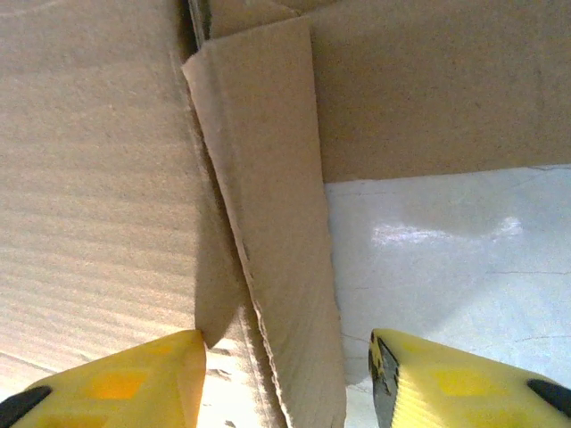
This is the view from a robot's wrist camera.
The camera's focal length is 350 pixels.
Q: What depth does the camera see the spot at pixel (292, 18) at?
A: 3.4 inches
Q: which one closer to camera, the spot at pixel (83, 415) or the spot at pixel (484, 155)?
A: the spot at pixel (83, 415)
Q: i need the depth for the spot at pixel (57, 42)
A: 2.7 inches
